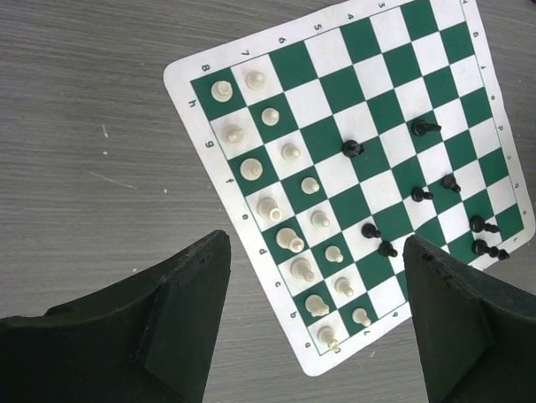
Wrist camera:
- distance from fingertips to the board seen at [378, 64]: 28.3 cm
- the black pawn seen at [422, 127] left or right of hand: Right
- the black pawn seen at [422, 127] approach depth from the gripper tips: 22.2 cm
